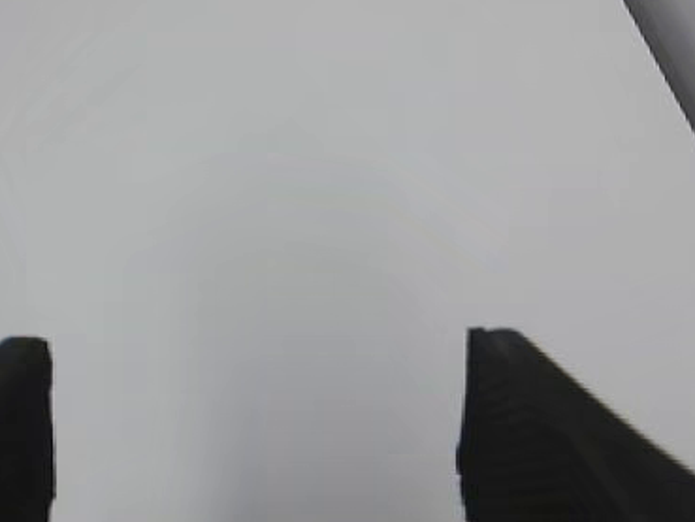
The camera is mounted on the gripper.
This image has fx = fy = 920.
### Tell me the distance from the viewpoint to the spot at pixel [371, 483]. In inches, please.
Somewhere near 13.7 in.

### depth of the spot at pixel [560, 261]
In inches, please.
Maybe 15.9 in.

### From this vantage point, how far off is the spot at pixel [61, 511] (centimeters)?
Close to 33.6 cm.

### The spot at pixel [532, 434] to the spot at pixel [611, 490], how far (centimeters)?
Best guess: 1.5 cm.

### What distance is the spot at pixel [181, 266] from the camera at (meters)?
I'd say 0.394 m.

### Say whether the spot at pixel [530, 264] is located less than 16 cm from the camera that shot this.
No.

